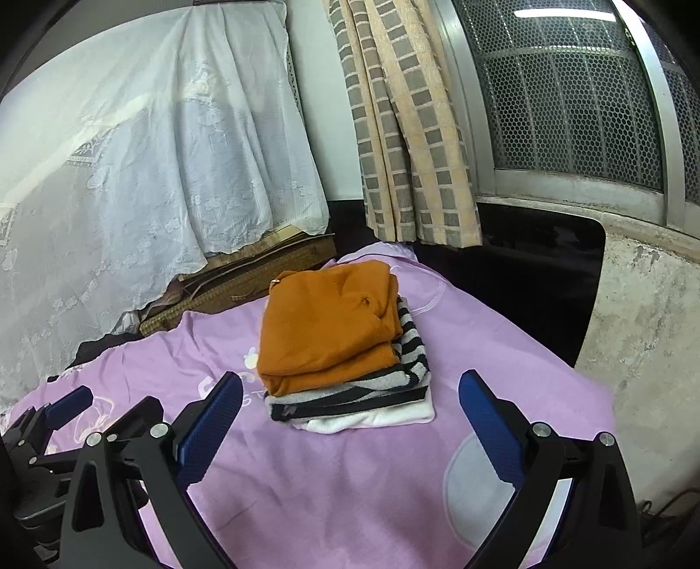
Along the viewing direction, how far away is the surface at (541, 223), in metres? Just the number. 0.533
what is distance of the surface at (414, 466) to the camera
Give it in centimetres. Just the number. 24.8
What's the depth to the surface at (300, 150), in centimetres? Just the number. 82.0
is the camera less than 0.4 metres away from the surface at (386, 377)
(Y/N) Y
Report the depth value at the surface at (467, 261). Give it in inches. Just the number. 28.5
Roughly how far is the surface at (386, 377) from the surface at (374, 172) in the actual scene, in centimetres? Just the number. 48.7
